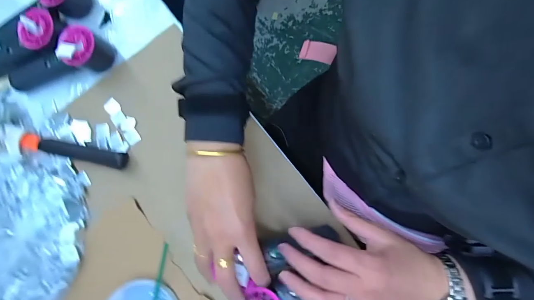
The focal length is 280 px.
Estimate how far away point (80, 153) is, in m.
0.40
